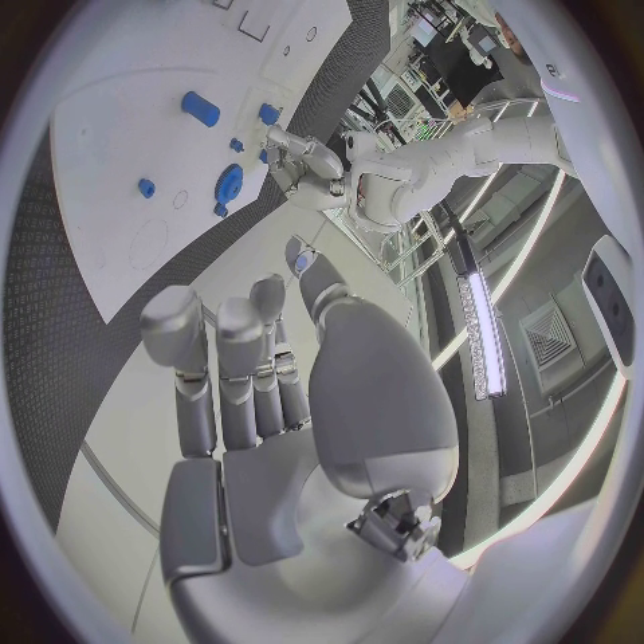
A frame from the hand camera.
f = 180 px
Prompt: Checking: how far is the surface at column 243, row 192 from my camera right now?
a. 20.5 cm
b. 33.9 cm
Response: b

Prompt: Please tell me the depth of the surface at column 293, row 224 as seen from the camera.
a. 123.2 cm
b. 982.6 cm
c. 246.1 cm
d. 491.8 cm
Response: a

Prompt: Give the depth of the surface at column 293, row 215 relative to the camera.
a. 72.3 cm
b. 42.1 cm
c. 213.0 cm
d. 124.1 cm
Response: d

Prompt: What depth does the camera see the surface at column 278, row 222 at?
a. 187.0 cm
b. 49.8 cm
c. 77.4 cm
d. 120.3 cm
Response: d

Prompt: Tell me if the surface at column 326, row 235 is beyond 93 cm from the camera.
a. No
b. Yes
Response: b

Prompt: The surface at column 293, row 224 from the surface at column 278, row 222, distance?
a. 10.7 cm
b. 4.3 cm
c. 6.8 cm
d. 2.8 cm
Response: a

